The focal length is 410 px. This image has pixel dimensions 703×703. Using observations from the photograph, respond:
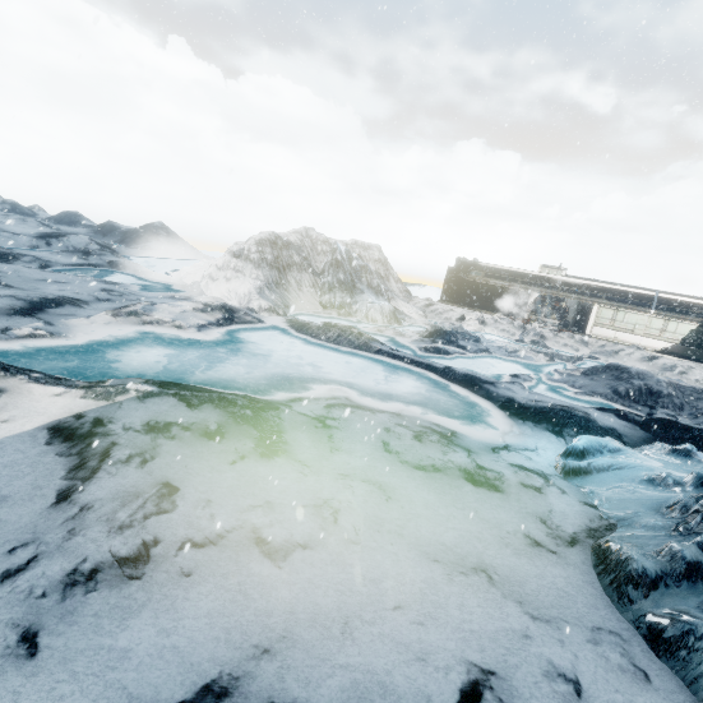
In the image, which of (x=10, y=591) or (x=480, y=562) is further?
(x=480, y=562)

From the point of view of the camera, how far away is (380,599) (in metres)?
6.24

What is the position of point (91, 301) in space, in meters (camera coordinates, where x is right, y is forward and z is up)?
(-13.58, 21.37, 2.59)

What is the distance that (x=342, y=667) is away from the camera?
16.8 feet

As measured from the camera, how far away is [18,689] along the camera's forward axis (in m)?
4.34

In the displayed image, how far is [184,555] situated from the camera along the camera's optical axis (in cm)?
635

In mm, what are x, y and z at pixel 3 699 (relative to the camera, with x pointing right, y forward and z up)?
(-3574, 4225, -3577)

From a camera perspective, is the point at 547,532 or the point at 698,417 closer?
the point at 547,532

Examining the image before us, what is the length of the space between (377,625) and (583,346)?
33277mm

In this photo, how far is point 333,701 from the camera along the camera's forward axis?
4694 mm

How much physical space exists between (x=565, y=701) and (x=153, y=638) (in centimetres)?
524

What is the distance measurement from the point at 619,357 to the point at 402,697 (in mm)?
32865

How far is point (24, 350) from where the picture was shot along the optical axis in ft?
47.2

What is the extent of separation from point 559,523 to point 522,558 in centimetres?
162

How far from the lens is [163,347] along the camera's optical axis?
17.5 metres

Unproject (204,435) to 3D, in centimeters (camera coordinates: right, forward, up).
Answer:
(-339, 946, -195)

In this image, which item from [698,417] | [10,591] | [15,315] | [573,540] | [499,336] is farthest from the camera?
[499,336]

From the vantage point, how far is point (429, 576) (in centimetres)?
686

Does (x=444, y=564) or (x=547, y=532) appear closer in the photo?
(x=444, y=564)

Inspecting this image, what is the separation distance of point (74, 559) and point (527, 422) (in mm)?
13840

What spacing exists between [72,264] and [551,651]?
37341mm

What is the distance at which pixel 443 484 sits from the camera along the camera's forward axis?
385 inches

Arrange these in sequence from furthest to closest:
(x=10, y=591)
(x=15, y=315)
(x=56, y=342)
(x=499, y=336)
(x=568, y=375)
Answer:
(x=499, y=336), (x=568, y=375), (x=15, y=315), (x=56, y=342), (x=10, y=591)
